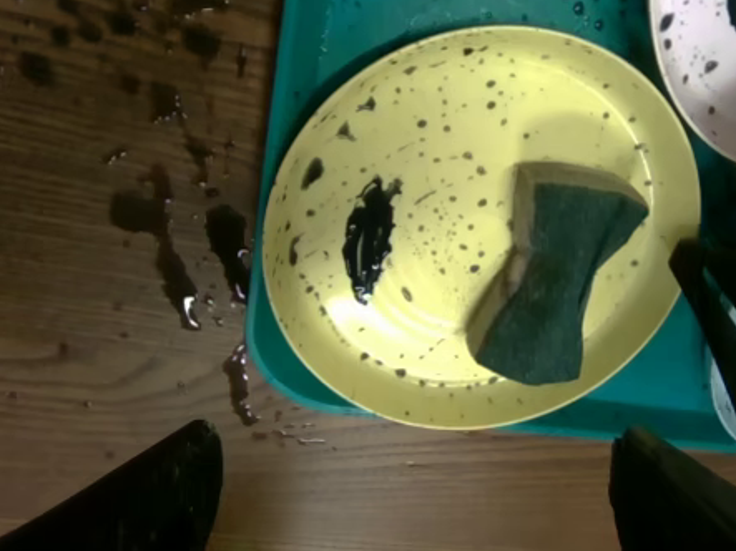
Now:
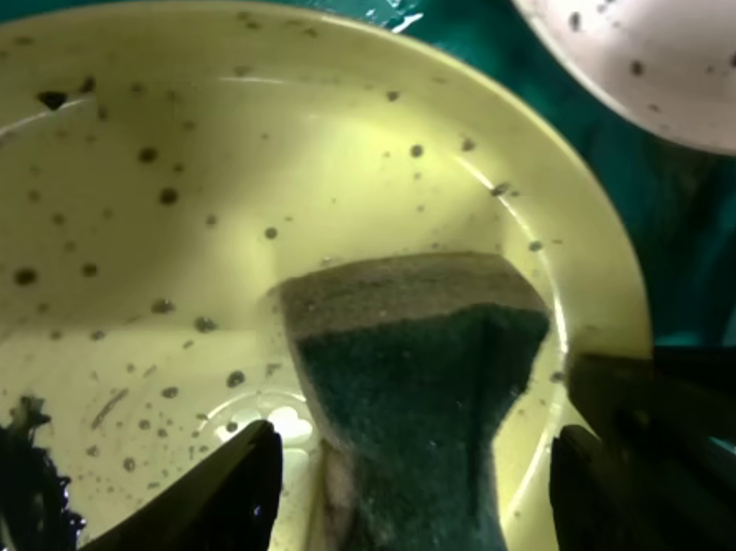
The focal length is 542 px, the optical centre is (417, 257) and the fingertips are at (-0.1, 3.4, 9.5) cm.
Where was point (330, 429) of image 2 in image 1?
[527, 236]
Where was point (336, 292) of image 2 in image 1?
[553, 169]
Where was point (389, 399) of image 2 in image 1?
[568, 221]
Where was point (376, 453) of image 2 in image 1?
[549, 249]
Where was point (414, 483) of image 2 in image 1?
[565, 265]
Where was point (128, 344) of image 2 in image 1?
[446, 169]
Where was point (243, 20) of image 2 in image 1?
[566, 41]
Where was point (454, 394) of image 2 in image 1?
[597, 229]
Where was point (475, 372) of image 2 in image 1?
[609, 221]
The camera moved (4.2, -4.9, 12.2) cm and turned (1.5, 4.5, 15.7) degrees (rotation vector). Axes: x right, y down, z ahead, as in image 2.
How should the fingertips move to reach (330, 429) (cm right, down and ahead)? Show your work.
In image 1: (527, 236)
Lens distortion: small
Corrected for the turn = (527, 236) rotated by (-1.5, -4.5, -15.7) degrees = (476, 227)
Parallax in y = 227 − 429 = -202 px
Pixels from centre = 227 − 257 = -30 px
Depth = (focal length × move down − pixels from centre × move ahead) ÷ parallax = (542 × (-4.9) − (-30) × 12.2) ÷ (-202) = (-2655.8 − (-366)) ÷ (-202) = -2289.8 ÷ (-202) = 11.3 cm
Right of the camera = (x − centre x) × depth ÷ focal length = (330 − 417) × 11.3 ÷ 542 = -1.8 cm
Down from the camera = (y − centre y) × depth ÷ focal length = (429 − 257) × 11.3 ÷ 542 = 3.6 cm
Offset = (right, down, depth) − fingertips = (-1.8, 3.6, 11.3) − (-0.1, 3.4, 9.5) = (-1.7, 0.2, 1.8) cm
Between the fingers? maybe
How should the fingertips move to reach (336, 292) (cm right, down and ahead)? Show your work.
In image 1: (553, 169)
Lens distortion: small
Corrected for the turn = (553, 169) rotated by (-1.5, -4.5, -15.7) degrees = (482, 157)
Parallax in x = 482 − 336 = 146 px
Pixels from centre = 482 − 417 = 65 px
Depth = (focal length × move right − pixels from centre × move ahead) ÷ parallax = (542 × 4.2 − 65 × 12.2) ÷ 146 = (2276.4 − 793) ÷ 146 = 1483.4 ÷ 146 = 10.2 cm
Right of the camera = (x − centre x) × depth ÷ focal length = (336 − 417) × 10.2 ÷ 542 = -1.5 cm
Down from the camera = (y − centre y) × depth ÷ focal length = (292 − 257) × 10.2 ÷ 542 = 0.7 cm
Offset = (right, down, depth) − fingertips = (-1.5, 0.7, 10.2) − (-0.1, 3.4, 9.5) = (-1.4, -2.7, 0.7) cm
Between the fingers? no
